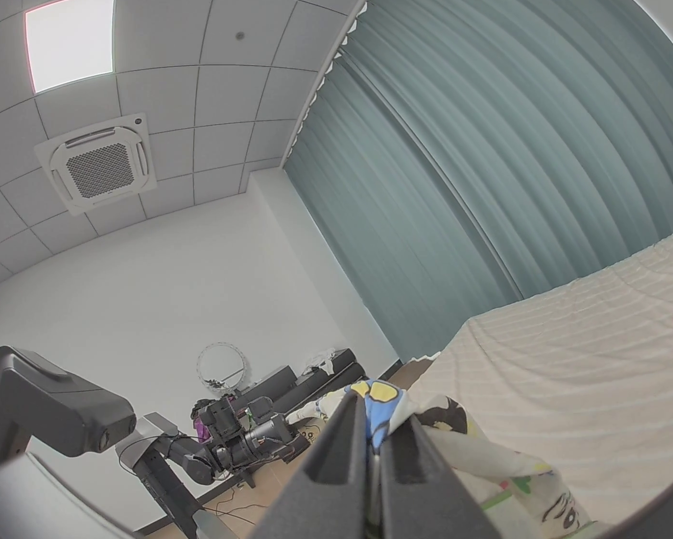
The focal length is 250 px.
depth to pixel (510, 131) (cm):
112
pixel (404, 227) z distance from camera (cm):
202
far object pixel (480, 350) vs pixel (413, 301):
pixel (413, 301)
